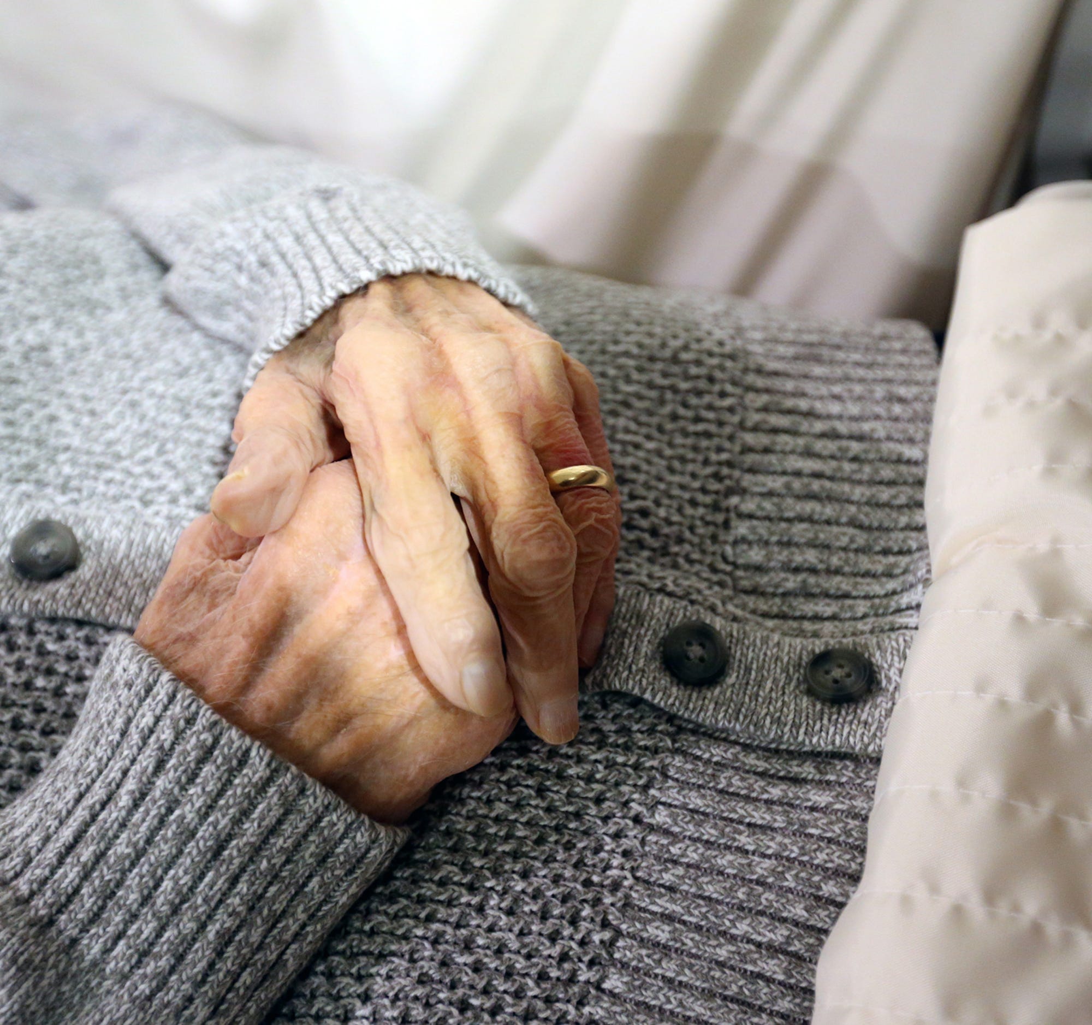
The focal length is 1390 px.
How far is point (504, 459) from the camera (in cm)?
41.1
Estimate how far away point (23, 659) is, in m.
0.449
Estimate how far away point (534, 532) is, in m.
0.397
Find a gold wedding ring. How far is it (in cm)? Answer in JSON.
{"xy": [579, 479], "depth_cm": 41.8}
